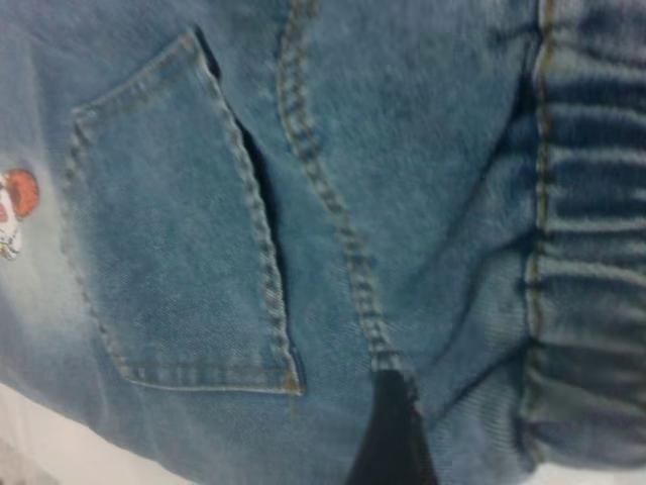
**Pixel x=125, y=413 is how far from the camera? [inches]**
about 12in

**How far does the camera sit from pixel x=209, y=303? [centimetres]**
about 24cm

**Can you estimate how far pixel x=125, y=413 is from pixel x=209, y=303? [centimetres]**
about 11cm

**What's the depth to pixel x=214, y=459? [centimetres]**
about 26cm

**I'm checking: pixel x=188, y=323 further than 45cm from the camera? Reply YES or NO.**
NO

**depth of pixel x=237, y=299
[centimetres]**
about 23cm

